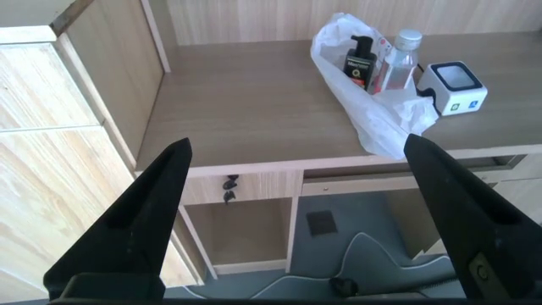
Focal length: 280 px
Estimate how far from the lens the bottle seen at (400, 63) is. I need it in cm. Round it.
44 centimetres

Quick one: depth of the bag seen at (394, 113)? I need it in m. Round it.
0.44 metres

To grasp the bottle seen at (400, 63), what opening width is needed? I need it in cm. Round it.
5 centimetres

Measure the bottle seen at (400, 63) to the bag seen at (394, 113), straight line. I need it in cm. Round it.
8 centimetres

